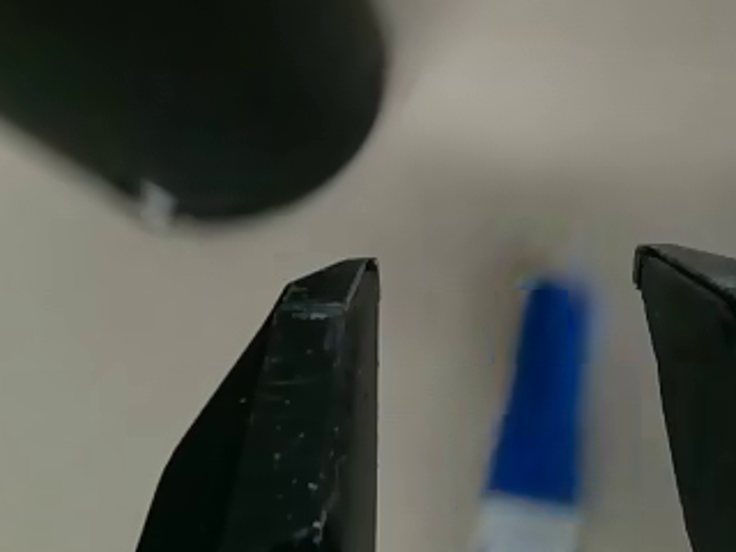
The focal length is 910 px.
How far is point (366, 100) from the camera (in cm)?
15.1
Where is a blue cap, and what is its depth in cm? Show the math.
Location: (546, 392)
Endpoints: (531, 499), (564, 279)
Size in pixels = √((564 - 531)² + (499 - 279)²) = 222 px
Physical size ≈ 3.2 cm
Distance = focal length × physical size / size in pixels = 910 × 3.2 / 222 = 13.1 cm
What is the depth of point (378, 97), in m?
0.154
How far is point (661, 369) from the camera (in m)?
0.098
